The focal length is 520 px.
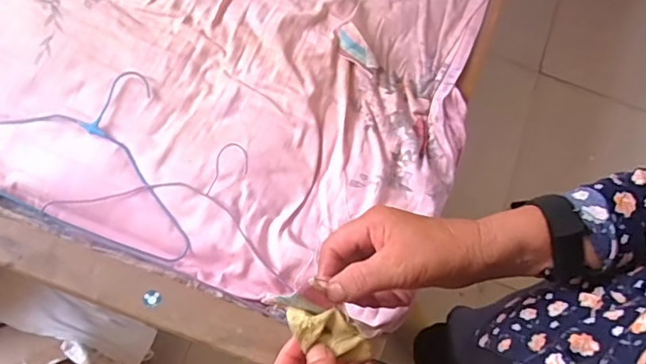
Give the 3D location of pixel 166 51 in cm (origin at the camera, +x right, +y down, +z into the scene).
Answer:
(-25.1, -21.0, 83.8)

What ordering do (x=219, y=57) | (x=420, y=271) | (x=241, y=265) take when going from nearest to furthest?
(x=420, y=271) → (x=241, y=265) → (x=219, y=57)

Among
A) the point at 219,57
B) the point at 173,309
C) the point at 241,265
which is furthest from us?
the point at 219,57

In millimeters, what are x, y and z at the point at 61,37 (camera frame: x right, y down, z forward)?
(-418, -231, 835)

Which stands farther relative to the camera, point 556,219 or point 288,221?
point 288,221

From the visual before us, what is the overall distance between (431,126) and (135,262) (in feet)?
1.671

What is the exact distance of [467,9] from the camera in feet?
3.171

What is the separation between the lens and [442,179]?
834 millimetres

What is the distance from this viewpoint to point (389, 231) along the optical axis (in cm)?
37.3

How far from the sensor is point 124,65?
0.833m

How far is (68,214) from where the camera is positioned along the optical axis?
78.0cm

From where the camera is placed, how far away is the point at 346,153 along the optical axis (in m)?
0.827

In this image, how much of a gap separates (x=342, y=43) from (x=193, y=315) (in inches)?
20.53

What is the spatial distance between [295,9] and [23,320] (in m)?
0.699

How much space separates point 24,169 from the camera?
77.4cm

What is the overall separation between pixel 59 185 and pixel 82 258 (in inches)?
9.84

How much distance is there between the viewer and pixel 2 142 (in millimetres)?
784

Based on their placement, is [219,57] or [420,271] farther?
[219,57]

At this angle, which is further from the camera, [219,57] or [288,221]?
[219,57]

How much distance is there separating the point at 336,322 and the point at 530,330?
5.58 inches

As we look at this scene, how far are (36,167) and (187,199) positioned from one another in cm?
23.1

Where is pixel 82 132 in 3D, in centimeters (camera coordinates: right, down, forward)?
(-36.4, -7.5, 79.1)

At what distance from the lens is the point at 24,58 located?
82.0cm
